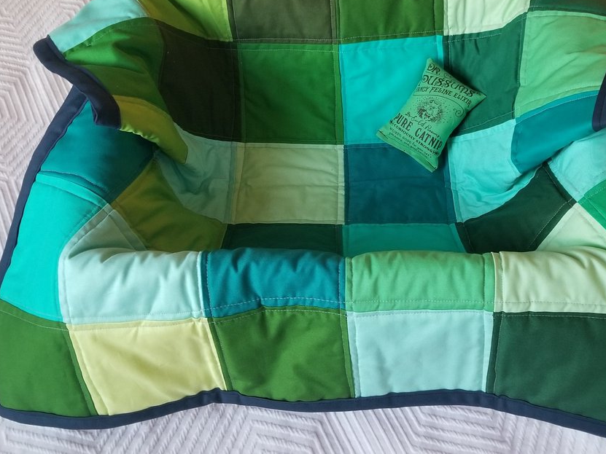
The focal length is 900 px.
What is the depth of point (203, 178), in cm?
91.6
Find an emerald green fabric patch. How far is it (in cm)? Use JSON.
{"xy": [36, 365], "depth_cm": 72.1}
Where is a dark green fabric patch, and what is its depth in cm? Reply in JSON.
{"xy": [568, 361], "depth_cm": 71.2}
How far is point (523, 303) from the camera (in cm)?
70.3
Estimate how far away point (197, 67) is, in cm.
91.6
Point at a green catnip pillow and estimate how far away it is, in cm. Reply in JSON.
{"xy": [429, 115], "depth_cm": 92.5}
